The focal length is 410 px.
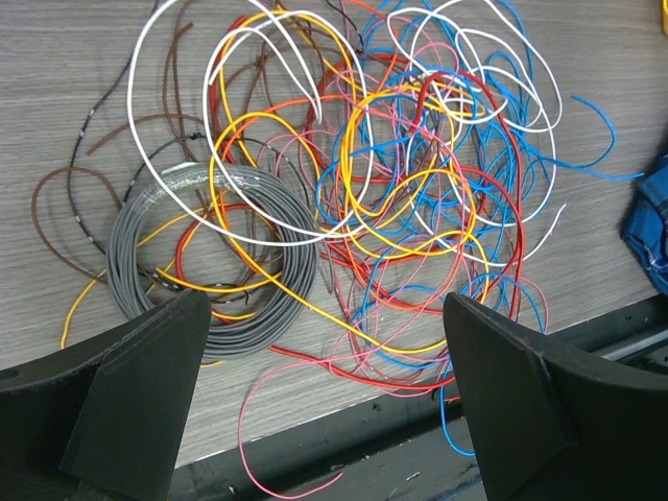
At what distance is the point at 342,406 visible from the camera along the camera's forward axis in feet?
0.964

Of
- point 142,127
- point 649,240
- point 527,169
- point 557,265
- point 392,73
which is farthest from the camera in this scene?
point 649,240

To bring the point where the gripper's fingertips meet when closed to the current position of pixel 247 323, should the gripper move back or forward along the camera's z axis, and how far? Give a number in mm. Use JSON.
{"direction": "forward", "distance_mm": 103}

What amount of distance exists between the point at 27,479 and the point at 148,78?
227 mm

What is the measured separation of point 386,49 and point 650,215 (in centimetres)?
32.2

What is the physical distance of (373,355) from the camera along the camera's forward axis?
0.993 feet

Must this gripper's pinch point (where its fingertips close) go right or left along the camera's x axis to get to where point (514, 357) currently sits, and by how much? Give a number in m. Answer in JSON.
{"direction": "right", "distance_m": 0.044}

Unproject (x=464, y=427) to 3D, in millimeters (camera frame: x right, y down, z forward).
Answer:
(109, 146, 341)

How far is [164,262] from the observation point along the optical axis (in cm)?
24.2

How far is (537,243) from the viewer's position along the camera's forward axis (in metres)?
0.370

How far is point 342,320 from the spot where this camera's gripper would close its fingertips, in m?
0.146

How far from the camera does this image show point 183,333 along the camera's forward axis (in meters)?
0.122

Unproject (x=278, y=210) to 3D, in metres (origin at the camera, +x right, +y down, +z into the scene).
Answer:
(-0.035, -0.026, 0.251)

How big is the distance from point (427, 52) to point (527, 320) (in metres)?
0.245

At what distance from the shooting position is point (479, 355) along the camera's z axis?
113 millimetres

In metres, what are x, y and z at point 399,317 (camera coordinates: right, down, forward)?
(0.049, 0.049, 0.311)

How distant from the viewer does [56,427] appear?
6.7 cm

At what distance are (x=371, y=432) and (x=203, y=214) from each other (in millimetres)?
212

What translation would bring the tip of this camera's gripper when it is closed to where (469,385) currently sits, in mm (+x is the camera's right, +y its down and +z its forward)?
(43, 22, -27)

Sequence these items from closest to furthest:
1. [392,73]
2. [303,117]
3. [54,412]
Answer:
[54,412], [303,117], [392,73]

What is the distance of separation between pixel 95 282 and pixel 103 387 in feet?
0.566

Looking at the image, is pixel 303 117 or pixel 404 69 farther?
pixel 404 69

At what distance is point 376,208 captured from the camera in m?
0.284

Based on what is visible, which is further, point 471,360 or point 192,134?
point 192,134

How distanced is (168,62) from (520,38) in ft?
0.964

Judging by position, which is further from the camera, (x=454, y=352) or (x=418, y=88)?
(x=418, y=88)

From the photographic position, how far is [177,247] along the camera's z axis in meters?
0.242
